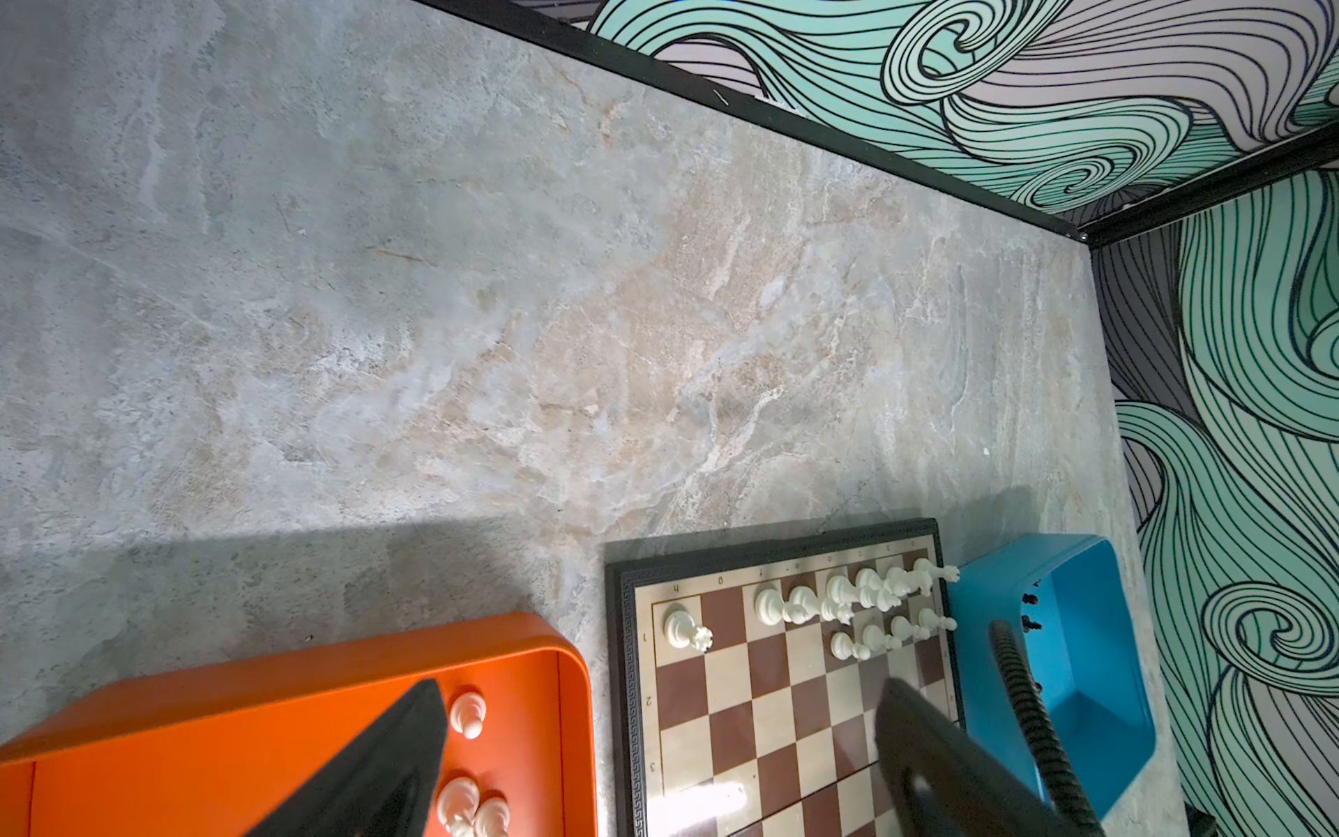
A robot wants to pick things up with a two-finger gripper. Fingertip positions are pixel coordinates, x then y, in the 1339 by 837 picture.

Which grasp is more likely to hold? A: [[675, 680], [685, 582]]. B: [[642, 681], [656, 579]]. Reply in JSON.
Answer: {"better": "A", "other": "misses"}

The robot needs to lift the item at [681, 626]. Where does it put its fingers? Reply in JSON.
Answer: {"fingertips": [[640, 611], [720, 645]]}

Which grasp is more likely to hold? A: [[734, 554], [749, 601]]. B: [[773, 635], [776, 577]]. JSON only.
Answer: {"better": "B", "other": "misses"}

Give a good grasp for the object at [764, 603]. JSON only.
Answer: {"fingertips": [[769, 582], [775, 632]]}

